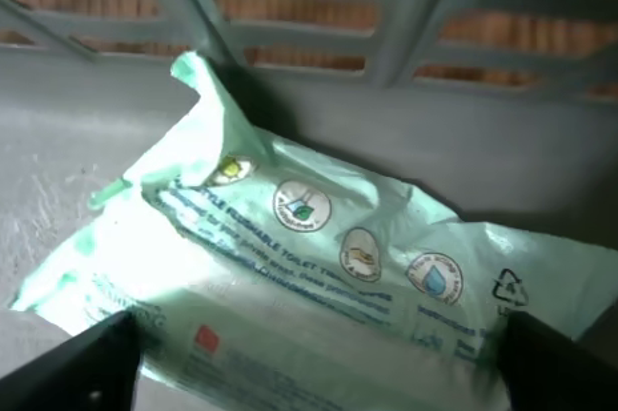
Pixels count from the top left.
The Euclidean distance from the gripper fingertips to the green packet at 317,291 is 1.3 cm.
